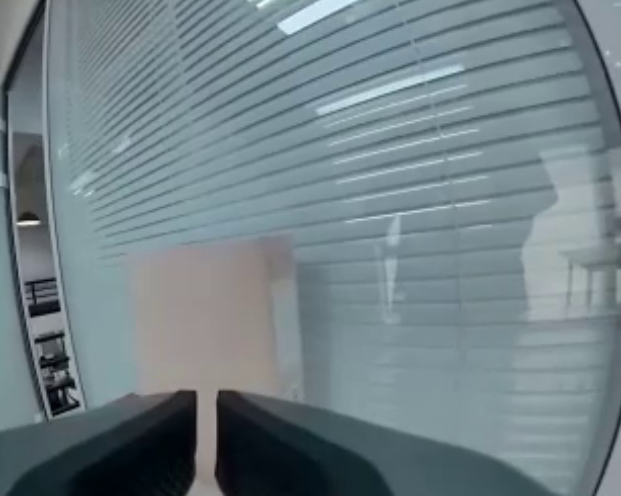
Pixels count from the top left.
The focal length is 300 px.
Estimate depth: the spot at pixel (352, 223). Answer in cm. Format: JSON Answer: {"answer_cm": 34.1}
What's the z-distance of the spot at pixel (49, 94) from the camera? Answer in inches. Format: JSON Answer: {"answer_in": 25.1}
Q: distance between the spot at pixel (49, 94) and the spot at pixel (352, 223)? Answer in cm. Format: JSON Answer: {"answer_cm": 98.0}
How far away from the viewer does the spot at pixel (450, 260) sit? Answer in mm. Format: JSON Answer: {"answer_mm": 302}
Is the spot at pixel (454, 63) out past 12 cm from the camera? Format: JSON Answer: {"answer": true}
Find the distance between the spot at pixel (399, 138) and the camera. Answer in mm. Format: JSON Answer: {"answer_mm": 310}
